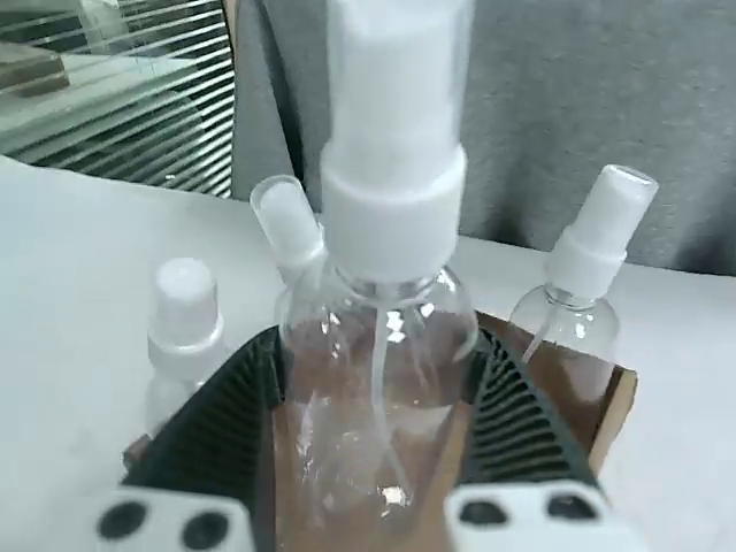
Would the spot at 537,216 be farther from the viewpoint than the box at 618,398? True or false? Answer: True.
